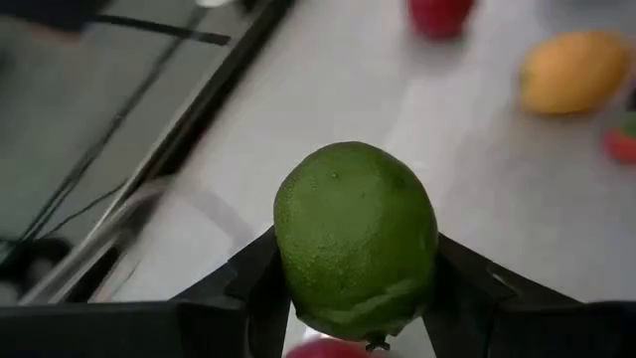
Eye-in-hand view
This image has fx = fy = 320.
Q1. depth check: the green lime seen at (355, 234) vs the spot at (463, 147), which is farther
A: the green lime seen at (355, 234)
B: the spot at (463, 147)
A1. B

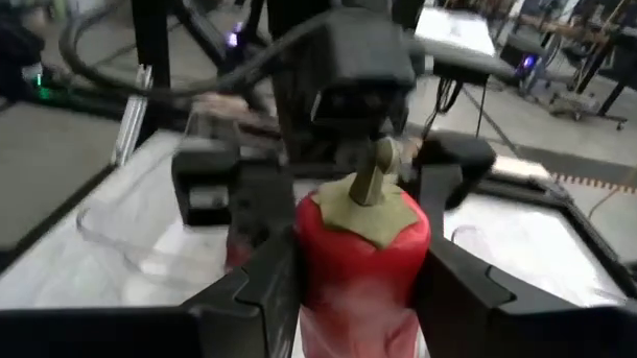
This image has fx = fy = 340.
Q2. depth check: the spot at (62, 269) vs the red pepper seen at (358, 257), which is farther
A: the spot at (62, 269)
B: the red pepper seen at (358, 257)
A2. A

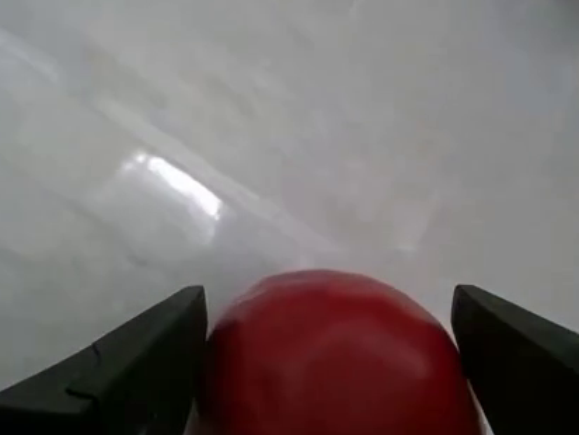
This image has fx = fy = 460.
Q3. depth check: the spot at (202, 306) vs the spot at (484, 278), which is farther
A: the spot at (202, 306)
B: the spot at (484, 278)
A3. B

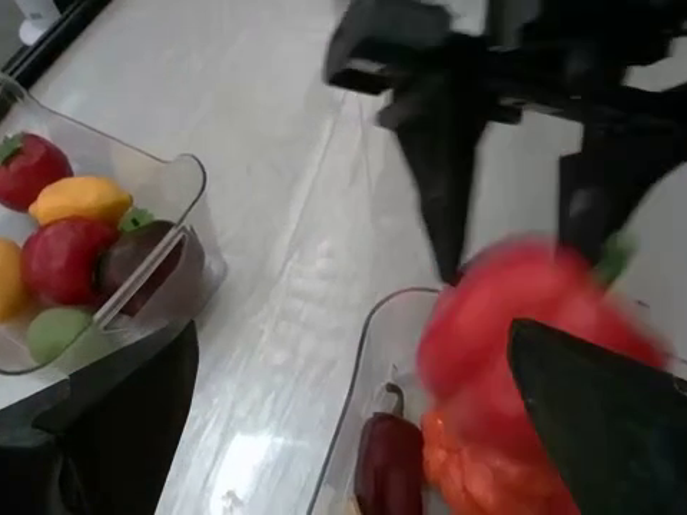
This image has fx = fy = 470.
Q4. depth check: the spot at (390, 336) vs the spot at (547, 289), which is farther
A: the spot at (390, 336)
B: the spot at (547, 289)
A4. A

